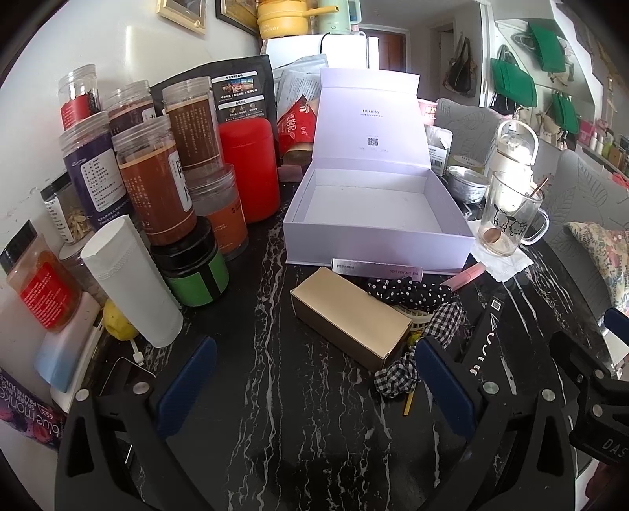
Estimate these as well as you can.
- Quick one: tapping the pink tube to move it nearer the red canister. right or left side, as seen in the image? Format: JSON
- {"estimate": "right"}
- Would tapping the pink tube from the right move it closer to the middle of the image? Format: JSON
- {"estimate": "yes"}
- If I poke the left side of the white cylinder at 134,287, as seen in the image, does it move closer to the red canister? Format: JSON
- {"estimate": "yes"}
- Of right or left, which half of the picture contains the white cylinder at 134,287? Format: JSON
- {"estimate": "left"}
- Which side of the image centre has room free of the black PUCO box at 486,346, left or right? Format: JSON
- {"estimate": "left"}
